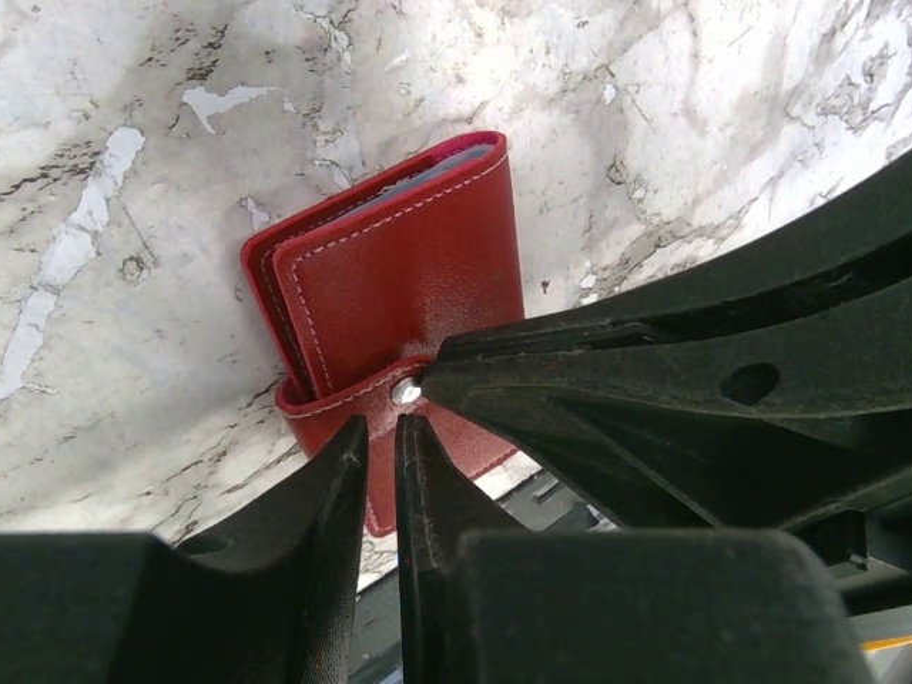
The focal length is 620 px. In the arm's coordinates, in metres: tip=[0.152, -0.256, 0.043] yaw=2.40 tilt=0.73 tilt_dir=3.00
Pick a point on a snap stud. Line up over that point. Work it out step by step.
Snap stud: pixel (406, 389)
Spot straight below the gripper: (356, 404)
Offset right in the picture ≈ 0.015 m
Offset up in the picture ≈ 0.000 m
Picture right, in the arm's axes = (cos(yaw), sin(yaw)) = (cos(2.40), sin(2.40)) = (-0.737, 0.675)
Picture up, in the arm's axes = (-sin(yaw), cos(yaw)) = (-0.675, -0.737)
Move = offset right × picture right + offset up × picture up = 0.015 × (-0.737, 0.675) + 0.000 × (-0.675, -0.737) = (-0.011, 0.010) m
Target = tip + move = (0.152, -0.256) + (-0.011, 0.010) = (0.141, -0.246) m
Length of the move = √((-0.011)² + 0.010²) = 0.015 m
Lined up before moving (within 0.02 m)? 0.015 < 0.02, so yes
